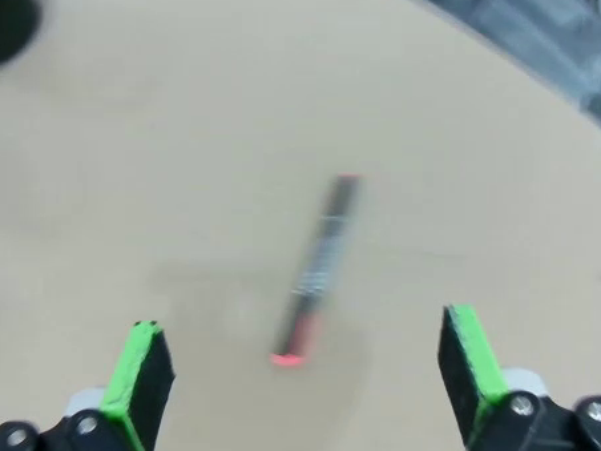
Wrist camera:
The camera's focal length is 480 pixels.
The dark pen located at (319, 269) sits 32 centimetres from the camera.
The spot at pixel (533, 354) lies at roughly 34 centimetres from the camera.
From the lens, the spot at pixel (117, 345) is about 28 centimetres away.
